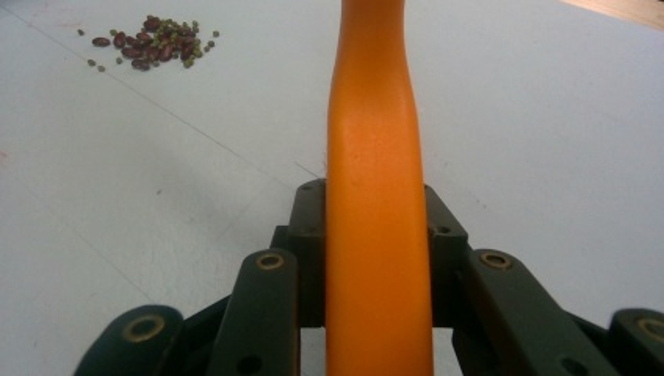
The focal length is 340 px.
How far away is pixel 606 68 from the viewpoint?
10.25 inches

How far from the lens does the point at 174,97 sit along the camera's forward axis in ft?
0.792

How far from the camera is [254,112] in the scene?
23.5 centimetres

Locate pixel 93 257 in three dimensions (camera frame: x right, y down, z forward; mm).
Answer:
(-127, 37, 180)

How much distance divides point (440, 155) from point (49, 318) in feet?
0.754

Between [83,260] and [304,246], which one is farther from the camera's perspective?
[83,260]

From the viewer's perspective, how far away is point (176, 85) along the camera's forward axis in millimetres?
248

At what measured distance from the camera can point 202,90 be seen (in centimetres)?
24.5

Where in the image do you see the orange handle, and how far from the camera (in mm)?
(376, 218), 76 mm

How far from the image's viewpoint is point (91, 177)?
20.7 centimetres

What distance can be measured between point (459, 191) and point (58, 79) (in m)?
0.296

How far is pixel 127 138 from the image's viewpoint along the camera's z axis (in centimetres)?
22.2

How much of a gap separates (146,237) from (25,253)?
6.3 centimetres

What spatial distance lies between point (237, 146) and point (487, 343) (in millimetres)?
189

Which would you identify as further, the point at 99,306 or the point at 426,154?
the point at 426,154

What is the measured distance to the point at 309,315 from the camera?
0.078 m

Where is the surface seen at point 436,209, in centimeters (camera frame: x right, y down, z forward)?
(2.8, 0.5, 9.0)

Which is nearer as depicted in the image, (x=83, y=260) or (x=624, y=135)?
(x=83, y=260)
